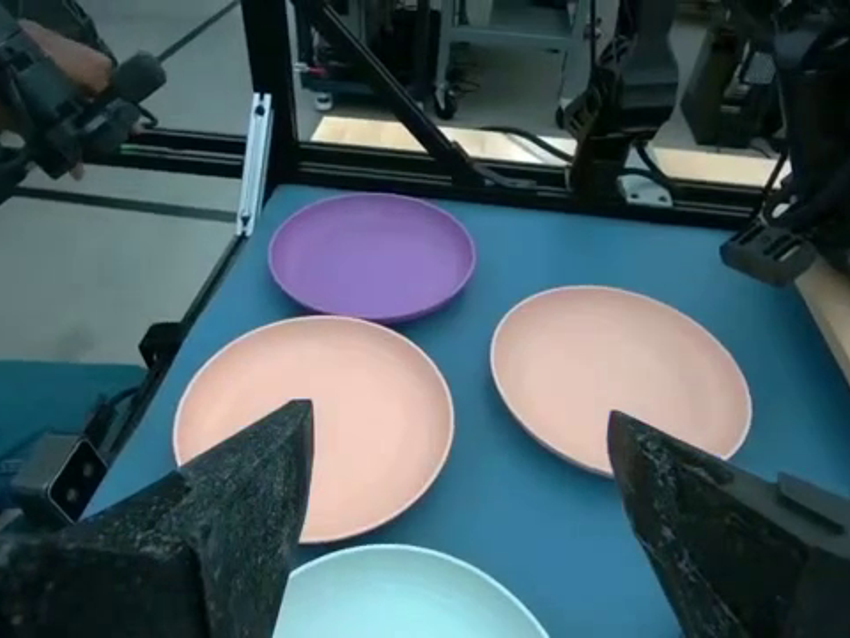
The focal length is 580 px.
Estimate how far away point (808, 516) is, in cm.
6.3
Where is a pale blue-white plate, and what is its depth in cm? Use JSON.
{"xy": [378, 591], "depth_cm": 33.4}
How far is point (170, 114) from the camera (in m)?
2.67
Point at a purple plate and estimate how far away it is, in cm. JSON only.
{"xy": [372, 256], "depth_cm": 56.8}
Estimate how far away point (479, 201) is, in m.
0.64
